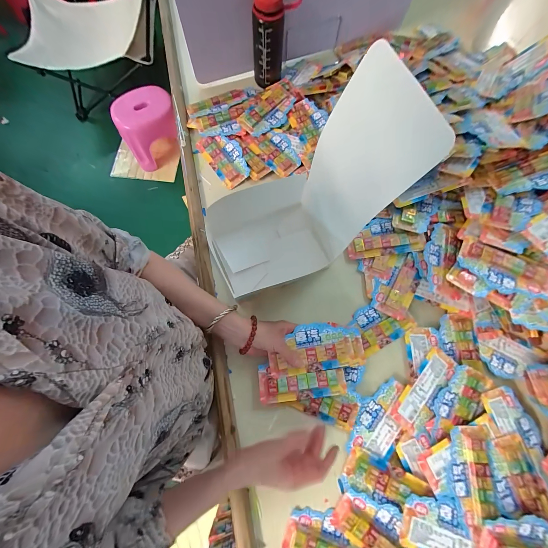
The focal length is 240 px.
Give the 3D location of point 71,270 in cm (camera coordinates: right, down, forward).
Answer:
(-17.2, -0.3, 20.3)

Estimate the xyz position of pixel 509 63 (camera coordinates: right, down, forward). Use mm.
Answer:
(518, -461, 526)

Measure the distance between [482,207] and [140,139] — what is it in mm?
1333

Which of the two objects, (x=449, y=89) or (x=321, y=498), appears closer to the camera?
(x=321, y=498)

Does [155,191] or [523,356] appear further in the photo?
[155,191]

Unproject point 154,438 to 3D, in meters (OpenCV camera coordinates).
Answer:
(-0.118, 0.162, 0.236)

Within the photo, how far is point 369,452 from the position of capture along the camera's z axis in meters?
0.392

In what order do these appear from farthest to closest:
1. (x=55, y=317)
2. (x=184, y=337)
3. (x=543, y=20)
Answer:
(x=543, y=20) > (x=184, y=337) > (x=55, y=317)

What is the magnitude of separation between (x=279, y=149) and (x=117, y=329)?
492 millimetres

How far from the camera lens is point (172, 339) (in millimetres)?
283

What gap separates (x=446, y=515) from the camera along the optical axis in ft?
1.158

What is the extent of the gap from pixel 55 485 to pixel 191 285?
0.869 feet

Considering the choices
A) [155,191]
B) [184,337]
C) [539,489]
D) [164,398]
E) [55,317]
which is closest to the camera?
[55,317]

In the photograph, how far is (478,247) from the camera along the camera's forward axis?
41.2 centimetres

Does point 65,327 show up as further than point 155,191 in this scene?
No

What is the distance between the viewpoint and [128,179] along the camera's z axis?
1.286m

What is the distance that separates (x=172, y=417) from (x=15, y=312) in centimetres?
18.4

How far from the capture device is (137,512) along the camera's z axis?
0.304m

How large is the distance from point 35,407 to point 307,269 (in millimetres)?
400

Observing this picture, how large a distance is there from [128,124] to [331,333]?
1296 mm

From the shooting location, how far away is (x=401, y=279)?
17.99 inches

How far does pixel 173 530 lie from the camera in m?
0.291

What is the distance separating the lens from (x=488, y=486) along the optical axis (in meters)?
0.355
